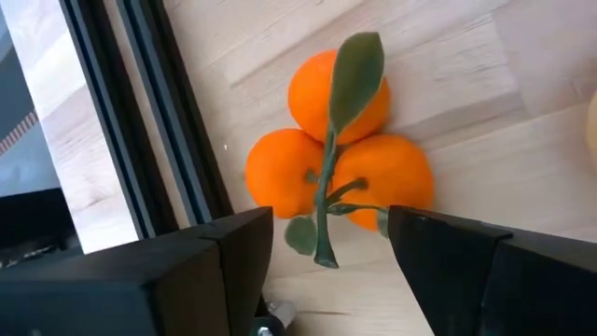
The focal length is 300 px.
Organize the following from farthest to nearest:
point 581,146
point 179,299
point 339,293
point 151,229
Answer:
1. point 151,229
2. point 339,293
3. point 581,146
4. point 179,299

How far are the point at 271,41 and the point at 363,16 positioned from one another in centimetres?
5.6

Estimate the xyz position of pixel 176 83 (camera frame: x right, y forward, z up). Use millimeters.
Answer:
(-88, 214, 62)

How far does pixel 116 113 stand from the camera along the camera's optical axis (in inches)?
9.36

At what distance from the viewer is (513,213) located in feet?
0.461

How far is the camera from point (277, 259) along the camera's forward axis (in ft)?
0.662

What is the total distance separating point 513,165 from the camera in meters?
0.138

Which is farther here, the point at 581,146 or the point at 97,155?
the point at 97,155

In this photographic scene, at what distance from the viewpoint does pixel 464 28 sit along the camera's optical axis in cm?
13.9

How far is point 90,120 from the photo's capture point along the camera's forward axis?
264 millimetres

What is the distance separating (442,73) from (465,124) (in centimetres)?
2.7

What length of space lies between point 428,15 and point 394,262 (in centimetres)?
13.0

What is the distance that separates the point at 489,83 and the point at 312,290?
153 mm

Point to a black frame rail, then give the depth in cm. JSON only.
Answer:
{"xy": [159, 111], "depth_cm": 21.7}

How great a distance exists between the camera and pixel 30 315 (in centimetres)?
3.8

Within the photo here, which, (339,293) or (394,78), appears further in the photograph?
(339,293)

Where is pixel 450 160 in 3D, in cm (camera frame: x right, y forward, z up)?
(7.4, 14.9, 0.5)

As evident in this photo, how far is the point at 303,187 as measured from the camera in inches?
6.55
